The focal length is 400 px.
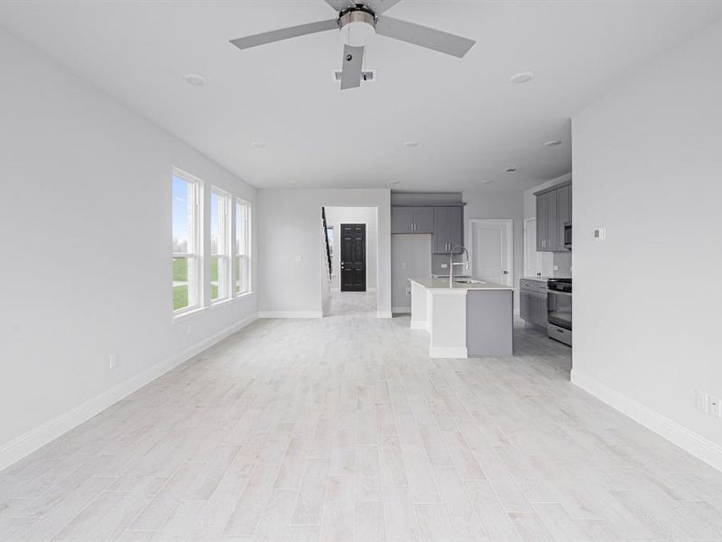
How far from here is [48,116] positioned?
261cm

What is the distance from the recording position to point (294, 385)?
3.72 m

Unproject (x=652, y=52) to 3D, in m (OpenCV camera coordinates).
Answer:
(1.91, -1.43, 2.64)

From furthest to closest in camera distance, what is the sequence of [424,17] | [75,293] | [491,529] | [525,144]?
[525,144] > [75,293] > [424,17] > [491,529]

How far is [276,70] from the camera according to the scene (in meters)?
2.87

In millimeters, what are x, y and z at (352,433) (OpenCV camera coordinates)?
(-59, 1099, 2697)

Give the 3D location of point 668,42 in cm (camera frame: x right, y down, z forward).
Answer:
(193, -143, 252)

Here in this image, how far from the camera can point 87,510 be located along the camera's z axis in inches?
72.8

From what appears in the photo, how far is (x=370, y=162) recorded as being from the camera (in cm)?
560

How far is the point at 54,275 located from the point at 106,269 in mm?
548

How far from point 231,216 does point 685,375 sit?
5.83 metres

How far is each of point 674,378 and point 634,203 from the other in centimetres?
124

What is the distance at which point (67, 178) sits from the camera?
9.12 ft

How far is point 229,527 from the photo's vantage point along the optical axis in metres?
1.74

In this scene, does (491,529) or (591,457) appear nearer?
(491,529)

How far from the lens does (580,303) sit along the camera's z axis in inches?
143

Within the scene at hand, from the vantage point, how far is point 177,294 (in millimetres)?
4878

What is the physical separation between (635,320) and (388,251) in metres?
5.07

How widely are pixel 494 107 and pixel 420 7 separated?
166 centimetres

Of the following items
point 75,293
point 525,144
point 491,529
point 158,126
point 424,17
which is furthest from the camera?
point 525,144

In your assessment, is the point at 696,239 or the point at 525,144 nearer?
the point at 696,239

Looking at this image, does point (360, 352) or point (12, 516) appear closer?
point (12, 516)

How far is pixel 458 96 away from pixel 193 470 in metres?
3.31
